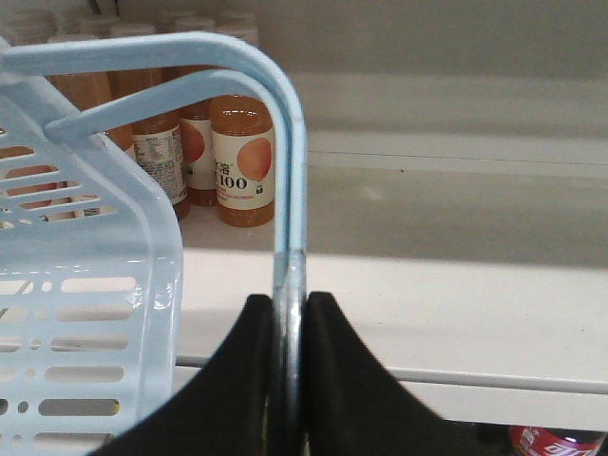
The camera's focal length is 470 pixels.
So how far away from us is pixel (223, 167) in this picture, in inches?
About 19.0 inches
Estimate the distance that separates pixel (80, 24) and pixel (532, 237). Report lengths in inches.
About 22.8 inches
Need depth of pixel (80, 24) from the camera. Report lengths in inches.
About 22.6 inches
